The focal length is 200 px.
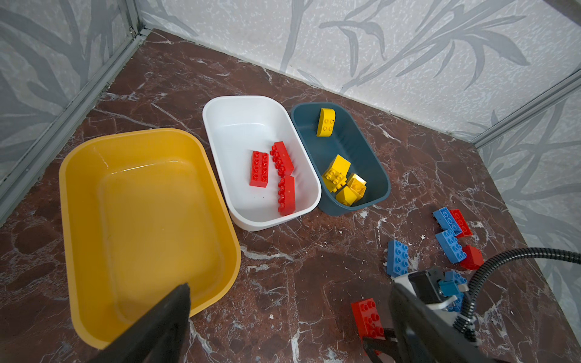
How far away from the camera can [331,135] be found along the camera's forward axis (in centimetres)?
52.5

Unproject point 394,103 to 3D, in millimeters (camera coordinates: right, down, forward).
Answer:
(363, -250, 703)

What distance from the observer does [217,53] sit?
0.54 metres

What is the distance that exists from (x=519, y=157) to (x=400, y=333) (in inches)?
38.26

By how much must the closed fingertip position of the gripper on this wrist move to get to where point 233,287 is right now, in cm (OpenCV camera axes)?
(-8.2, 9.7, 20.6)

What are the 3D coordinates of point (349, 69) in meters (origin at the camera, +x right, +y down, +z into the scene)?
(0.182, -0.315, 0.613)

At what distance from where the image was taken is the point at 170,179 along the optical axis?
33.8cm

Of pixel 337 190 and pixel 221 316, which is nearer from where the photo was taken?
pixel 221 316

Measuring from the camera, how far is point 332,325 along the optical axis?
32.0cm

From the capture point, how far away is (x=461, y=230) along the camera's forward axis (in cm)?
49.0

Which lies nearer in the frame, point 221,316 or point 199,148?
point 221,316

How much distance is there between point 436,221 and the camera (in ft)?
1.68

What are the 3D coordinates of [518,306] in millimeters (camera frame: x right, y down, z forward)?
(528, 271, 468)

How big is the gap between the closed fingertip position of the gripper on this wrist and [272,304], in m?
0.25

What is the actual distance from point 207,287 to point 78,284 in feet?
0.44

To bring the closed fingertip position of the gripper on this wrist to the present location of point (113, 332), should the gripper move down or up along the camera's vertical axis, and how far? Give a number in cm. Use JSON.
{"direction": "down", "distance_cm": 9.7}

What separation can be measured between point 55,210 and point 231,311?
0.890ft

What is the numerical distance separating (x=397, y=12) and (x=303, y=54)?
24.4 centimetres

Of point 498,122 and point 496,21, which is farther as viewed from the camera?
point 498,122

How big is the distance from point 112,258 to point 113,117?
0.24 meters

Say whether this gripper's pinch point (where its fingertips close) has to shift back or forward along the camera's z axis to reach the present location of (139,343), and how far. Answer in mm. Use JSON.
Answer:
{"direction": "back", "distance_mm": 30}

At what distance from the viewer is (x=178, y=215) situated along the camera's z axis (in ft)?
1.04

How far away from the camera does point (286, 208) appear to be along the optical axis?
0.36 metres

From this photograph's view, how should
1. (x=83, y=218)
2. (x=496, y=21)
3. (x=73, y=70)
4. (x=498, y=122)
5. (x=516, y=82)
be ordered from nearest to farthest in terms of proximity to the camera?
(x=83, y=218)
(x=73, y=70)
(x=496, y=21)
(x=516, y=82)
(x=498, y=122)

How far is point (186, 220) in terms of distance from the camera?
1.041 ft

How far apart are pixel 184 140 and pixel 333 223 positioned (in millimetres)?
304

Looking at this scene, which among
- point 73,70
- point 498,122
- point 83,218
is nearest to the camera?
point 83,218
